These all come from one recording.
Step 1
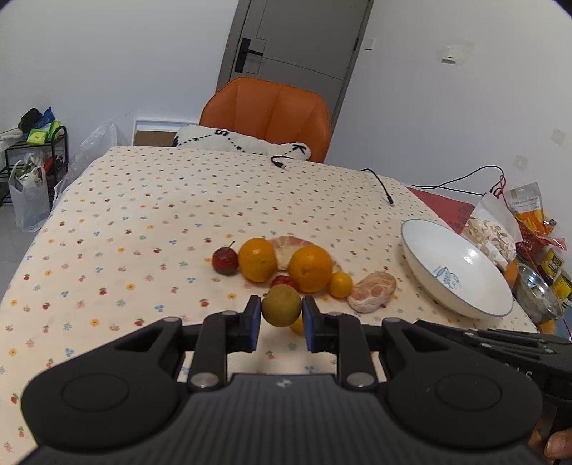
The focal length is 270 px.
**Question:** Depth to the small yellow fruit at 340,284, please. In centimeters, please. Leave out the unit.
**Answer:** 24.4

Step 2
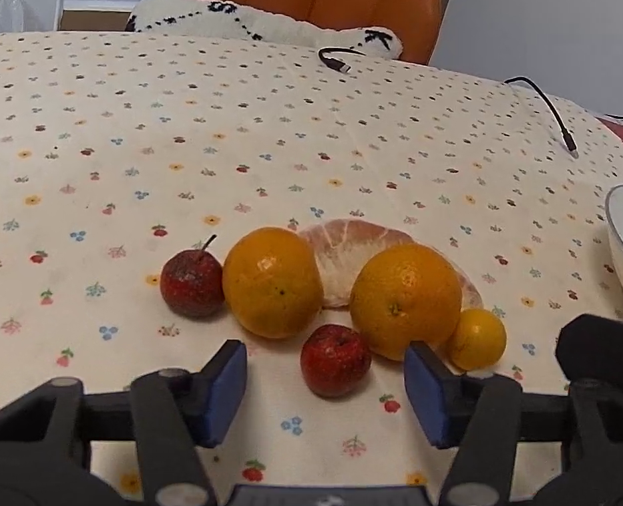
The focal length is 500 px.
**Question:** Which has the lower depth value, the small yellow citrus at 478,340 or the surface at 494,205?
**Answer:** small yellow citrus at 478,340

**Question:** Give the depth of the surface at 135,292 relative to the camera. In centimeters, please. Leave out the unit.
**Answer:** 18.7

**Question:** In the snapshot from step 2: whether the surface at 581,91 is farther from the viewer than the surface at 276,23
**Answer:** yep

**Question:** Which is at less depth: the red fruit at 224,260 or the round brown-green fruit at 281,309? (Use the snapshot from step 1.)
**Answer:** round brown-green fruit

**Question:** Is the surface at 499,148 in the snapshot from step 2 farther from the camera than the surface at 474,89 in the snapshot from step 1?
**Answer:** nope

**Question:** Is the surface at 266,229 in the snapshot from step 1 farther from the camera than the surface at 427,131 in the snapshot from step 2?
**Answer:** nope

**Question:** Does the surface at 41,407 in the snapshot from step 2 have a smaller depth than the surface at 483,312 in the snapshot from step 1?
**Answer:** yep

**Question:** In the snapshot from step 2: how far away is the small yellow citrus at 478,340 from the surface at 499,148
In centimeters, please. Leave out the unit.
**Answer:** 24.0

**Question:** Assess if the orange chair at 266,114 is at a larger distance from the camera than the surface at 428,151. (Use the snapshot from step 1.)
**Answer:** nope

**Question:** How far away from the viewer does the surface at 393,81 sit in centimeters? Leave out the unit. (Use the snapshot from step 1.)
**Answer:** 123.9

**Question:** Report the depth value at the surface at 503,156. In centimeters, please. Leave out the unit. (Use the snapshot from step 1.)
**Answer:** 71.7

